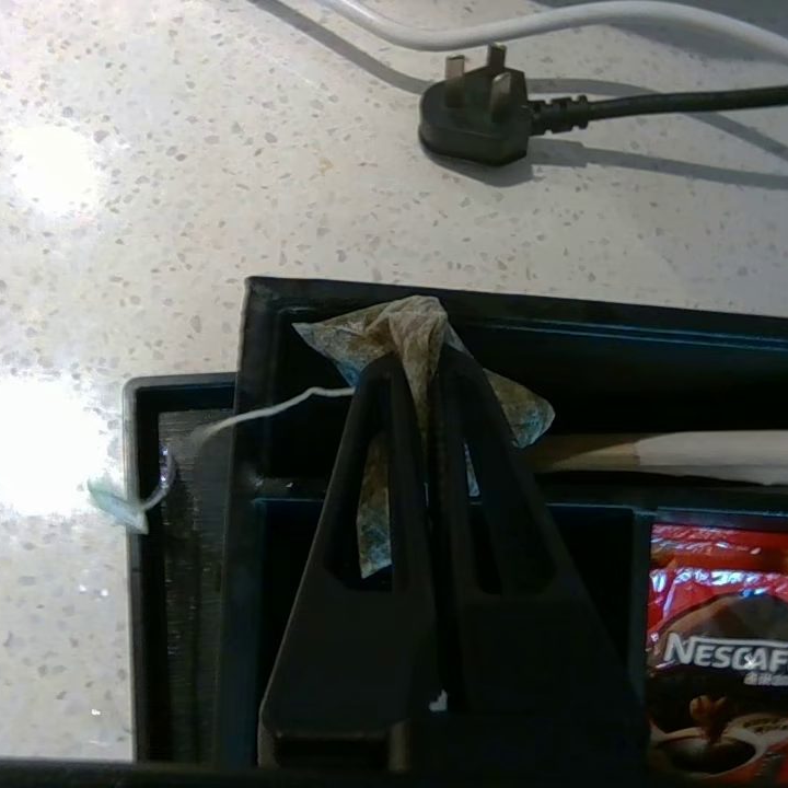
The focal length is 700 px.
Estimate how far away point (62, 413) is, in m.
0.213
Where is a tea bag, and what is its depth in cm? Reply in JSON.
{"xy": [401, 326], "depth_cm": 12.1}
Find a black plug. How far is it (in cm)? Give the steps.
Location: (474, 107)
Opposite edges: (420, 105), (529, 105)
Span in the image = 529 - 420 = 109 px
Actual span: about 3.8 cm
Depth = focal length * actual span / span in the image = 700 * 3.8 / 109 = 24.4 cm
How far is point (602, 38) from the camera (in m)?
0.291
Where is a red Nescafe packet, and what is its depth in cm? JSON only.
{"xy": [756, 633], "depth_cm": 16.6}
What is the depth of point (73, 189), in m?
0.240
